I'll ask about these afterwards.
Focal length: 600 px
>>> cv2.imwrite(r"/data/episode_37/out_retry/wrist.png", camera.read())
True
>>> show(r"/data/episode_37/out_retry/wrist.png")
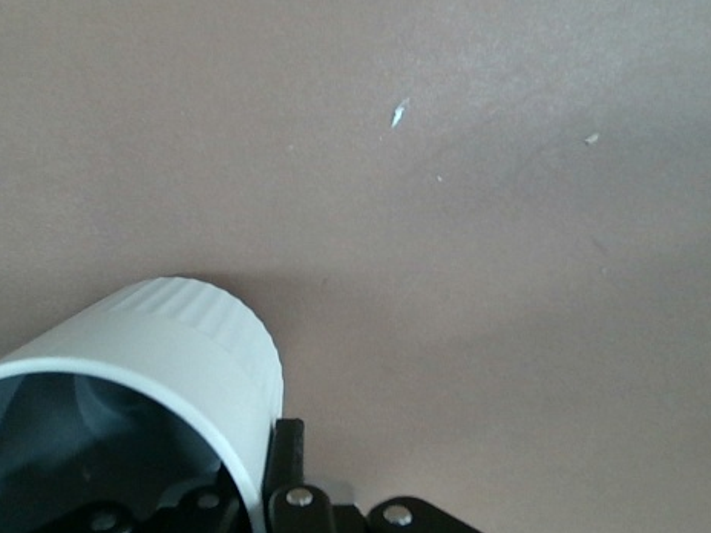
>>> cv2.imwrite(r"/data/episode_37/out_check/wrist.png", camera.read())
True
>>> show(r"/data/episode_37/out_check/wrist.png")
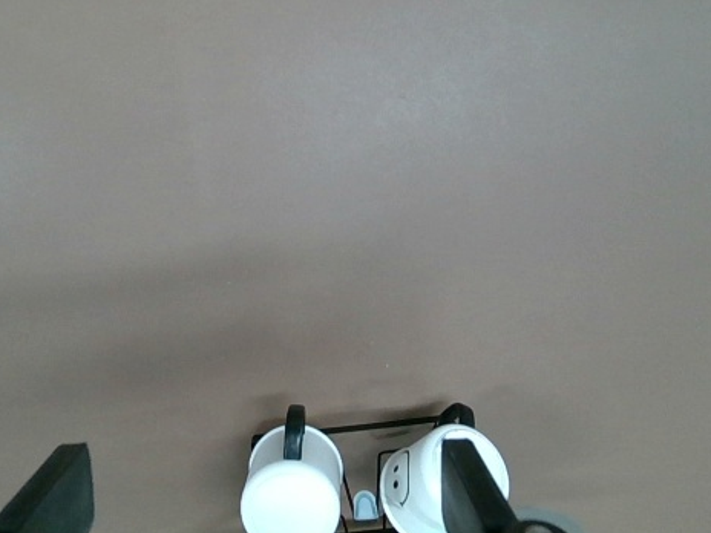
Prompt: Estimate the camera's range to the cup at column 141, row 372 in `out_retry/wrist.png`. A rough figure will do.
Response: 5 inches

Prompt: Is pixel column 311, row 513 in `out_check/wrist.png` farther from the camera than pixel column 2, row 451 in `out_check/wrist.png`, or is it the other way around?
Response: pixel column 2, row 451 in `out_check/wrist.png`

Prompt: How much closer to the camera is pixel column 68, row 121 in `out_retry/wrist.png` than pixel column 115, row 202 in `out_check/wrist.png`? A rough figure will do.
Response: 16 inches

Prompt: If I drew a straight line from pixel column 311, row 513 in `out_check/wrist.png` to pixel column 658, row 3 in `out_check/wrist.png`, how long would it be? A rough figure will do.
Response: 23 inches

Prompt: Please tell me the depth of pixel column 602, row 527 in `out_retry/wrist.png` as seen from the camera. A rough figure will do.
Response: 9 inches

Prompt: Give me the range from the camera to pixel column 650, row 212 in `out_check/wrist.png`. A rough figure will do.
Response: 25 inches

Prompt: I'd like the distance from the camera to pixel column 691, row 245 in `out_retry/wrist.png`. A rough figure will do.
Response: 9 inches

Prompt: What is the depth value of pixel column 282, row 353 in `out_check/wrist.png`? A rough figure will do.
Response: 25 inches

